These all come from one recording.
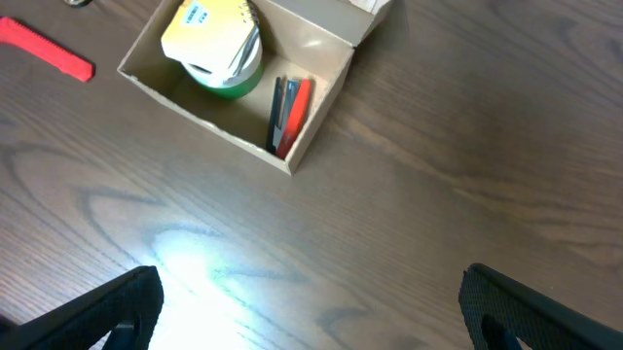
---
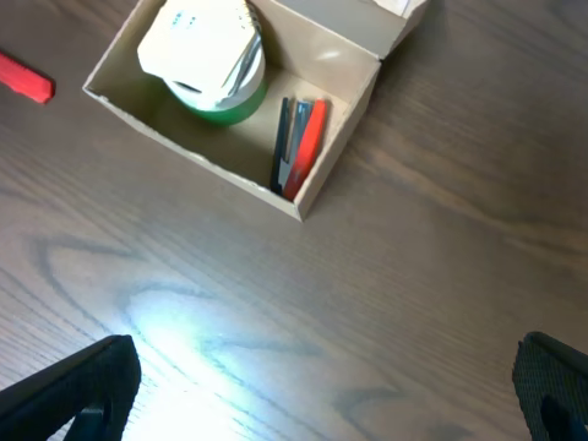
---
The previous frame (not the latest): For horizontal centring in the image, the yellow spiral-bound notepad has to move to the right.
